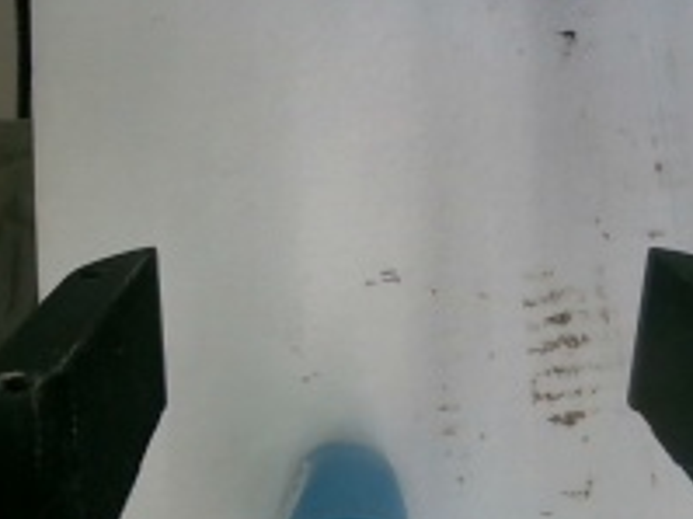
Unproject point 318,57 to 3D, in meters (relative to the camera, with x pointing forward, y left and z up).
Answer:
(0.359, 0.013, 0.096)

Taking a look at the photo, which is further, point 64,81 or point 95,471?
point 64,81

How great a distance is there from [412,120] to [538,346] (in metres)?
0.120

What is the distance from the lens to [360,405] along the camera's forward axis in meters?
0.345

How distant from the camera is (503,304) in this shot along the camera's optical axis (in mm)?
350

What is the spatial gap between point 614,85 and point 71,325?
0.336m

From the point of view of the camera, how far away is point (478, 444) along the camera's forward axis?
344mm

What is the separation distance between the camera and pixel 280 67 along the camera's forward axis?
0.359 metres

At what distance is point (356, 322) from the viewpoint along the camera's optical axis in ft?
1.142

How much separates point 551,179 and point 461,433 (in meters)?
0.125

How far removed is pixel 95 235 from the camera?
1.149 ft

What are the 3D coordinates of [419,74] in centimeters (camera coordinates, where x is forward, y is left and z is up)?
(35.9, -3.5, 8.8)

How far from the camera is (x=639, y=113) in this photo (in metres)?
0.360

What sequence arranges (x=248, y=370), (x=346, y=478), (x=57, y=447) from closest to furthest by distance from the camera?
1. (x=57, y=447)
2. (x=346, y=478)
3. (x=248, y=370)

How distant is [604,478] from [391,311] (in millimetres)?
122

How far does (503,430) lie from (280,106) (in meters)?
0.182

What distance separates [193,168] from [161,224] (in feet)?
0.098

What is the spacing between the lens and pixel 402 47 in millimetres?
361

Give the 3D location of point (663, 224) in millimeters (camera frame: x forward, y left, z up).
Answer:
(356, -148, 16)

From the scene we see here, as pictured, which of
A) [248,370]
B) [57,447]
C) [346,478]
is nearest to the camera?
[57,447]

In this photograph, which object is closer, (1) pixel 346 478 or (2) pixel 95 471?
(2) pixel 95 471

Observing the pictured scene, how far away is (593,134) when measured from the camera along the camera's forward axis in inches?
14.13

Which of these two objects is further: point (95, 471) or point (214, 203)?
point (214, 203)
